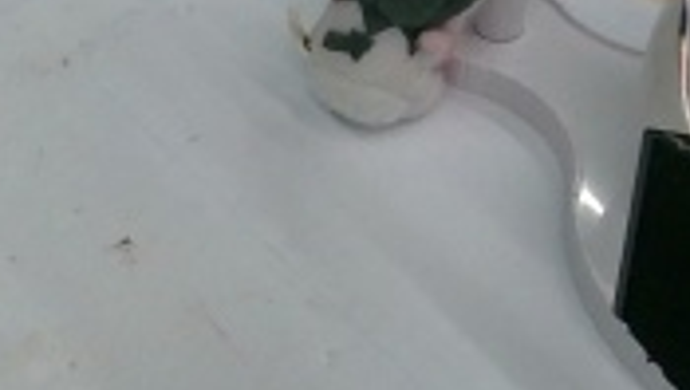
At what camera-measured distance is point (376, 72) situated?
0.321 m

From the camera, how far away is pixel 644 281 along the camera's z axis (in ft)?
0.345

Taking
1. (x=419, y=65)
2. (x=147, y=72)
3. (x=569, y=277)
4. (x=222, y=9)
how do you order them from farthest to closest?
1. (x=222, y=9)
2. (x=147, y=72)
3. (x=419, y=65)
4. (x=569, y=277)

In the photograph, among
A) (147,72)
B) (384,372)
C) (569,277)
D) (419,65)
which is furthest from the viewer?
(147,72)

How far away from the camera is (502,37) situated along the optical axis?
1.175 feet

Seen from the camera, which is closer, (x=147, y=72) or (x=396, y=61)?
(x=396, y=61)

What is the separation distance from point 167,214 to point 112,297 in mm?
40

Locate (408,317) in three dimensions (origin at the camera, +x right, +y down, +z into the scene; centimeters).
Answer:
(1.9, 4.0, 29.1)

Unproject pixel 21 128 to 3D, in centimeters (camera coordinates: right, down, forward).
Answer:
(-14.0, -2.9, 35.3)

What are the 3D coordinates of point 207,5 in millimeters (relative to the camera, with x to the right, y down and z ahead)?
(-66, -91, 403)

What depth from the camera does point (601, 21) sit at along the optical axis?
1.229 feet

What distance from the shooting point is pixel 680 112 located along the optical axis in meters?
0.251

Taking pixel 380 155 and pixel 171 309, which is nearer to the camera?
pixel 171 309

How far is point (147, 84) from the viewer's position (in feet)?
1.206

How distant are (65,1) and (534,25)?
0.727 feet

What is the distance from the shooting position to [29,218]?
1.052 ft

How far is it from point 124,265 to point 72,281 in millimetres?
19

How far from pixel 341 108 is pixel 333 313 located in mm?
85

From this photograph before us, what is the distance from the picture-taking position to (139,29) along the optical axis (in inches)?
15.50

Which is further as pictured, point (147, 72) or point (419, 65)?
point (147, 72)

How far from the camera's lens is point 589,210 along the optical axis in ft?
0.991

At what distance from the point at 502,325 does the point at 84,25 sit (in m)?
0.239
